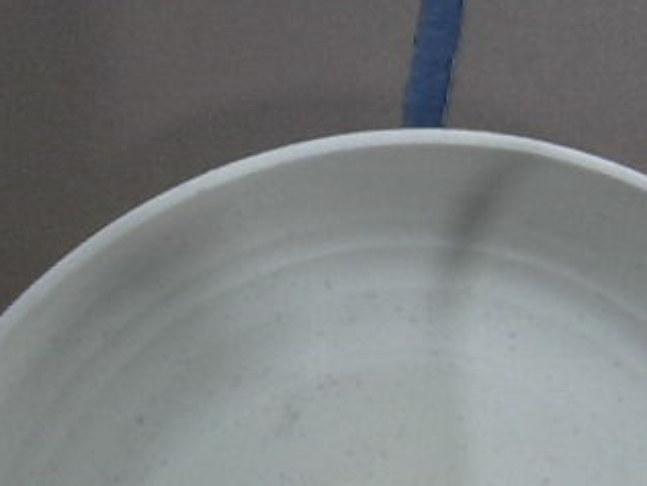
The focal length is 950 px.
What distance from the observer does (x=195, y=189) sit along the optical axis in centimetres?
16.5

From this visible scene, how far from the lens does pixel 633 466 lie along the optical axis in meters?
0.192

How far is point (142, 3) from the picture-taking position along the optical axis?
0.198 metres

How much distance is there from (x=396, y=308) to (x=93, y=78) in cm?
7.8

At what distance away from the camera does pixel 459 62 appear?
0.201m

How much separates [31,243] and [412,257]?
7.6 cm

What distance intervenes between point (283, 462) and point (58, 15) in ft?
0.334

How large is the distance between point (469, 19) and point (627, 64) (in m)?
0.035

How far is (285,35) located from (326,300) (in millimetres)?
56

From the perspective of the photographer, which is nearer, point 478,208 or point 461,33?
point 478,208

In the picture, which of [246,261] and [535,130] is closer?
[246,261]

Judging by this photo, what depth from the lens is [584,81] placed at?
20.3cm

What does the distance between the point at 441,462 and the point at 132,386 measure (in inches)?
2.46

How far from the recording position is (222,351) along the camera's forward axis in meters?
0.185

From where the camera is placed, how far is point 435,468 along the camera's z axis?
0.189 m

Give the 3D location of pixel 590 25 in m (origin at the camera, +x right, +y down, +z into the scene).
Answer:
(0.057, -0.047, 0.204)

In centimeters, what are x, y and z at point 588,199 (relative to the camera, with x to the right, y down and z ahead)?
(4.9, -0.8, 17.8)

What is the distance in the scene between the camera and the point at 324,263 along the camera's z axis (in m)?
0.186

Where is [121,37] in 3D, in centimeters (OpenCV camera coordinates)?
(-4.2, -4.2, 19.7)

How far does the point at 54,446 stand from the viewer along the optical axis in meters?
0.177
